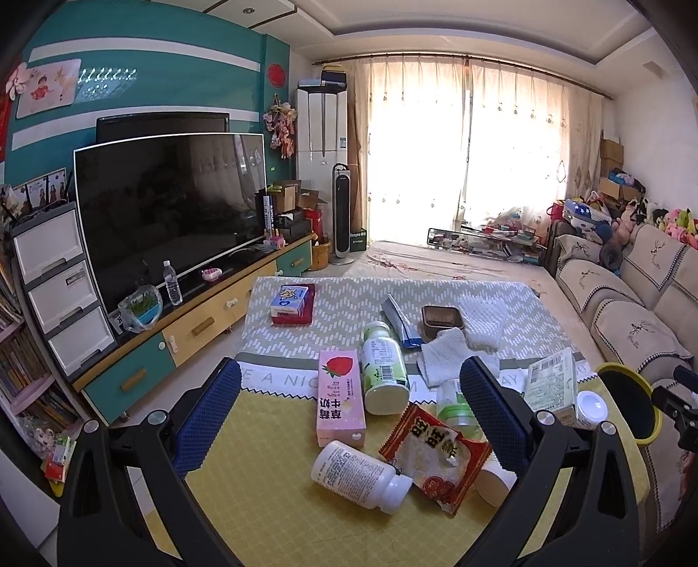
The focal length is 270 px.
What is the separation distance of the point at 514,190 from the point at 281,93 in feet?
8.538

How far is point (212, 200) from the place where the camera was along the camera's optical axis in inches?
61.91

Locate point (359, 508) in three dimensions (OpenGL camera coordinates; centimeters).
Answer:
(1.2, -20.6, -18.8)

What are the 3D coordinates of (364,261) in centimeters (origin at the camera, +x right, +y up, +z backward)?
(14.6, 21.5, -221.8)

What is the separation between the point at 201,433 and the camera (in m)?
0.069

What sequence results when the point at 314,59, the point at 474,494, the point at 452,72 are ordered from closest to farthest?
1. the point at 474,494
2. the point at 452,72
3. the point at 314,59

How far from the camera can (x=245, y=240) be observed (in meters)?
1.949

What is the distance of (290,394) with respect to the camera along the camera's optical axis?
32.2 cm

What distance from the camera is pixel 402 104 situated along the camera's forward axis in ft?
7.745

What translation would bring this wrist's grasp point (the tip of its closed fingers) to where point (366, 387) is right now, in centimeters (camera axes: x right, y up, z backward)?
(2.2, -7.3, -14.7)

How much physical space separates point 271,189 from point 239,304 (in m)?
1.014

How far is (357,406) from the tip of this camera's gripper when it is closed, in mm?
163

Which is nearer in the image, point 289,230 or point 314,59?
point 289,230

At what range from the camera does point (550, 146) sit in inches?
75.93

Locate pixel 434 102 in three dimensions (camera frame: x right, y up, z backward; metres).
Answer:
(0.928, 1.956, -2.233)

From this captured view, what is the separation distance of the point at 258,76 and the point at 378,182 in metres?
1.745

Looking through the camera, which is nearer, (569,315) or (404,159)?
(569,315)

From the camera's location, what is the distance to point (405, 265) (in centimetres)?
215.9

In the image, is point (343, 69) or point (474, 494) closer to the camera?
point (474, 494)

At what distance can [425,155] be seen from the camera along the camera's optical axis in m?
2.537

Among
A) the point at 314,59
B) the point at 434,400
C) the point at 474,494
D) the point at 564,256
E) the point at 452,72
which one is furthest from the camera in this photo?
the point at 314,59

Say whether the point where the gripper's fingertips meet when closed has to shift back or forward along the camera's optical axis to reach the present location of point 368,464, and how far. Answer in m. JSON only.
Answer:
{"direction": "forward", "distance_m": 0.064}

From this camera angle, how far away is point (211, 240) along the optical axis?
163.2 cm

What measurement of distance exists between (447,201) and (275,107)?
2018mm

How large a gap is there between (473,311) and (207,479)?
496 mm

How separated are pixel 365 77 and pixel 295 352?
313.6 cm

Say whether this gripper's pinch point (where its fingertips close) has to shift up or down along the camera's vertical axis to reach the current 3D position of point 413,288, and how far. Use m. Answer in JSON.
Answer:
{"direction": "up", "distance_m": 0.034}
